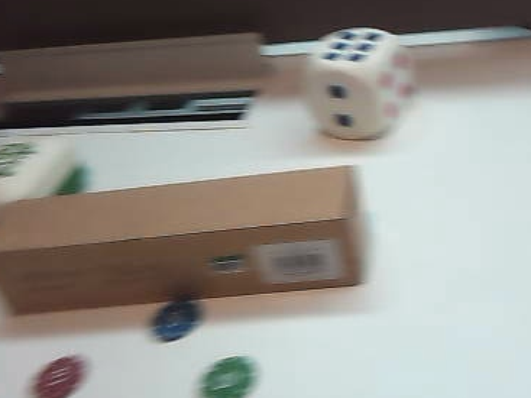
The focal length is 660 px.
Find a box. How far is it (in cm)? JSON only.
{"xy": [264, 233], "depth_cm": 46.7}
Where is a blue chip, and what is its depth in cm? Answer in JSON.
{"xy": [177, 317], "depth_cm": 49.9}
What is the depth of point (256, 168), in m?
0.636
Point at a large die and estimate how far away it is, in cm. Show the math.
Position in the image: (360, 68)
Edges: (360, 28), (360, 138)
Span in the image = 138 − 28 = 110 px
Actual span ≈ 10.8 cm
Depth = focal length × actual span / span in the image = 660 × 10.8 / 110 = 64.8 cm
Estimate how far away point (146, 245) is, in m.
0.480
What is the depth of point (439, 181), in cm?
57.3
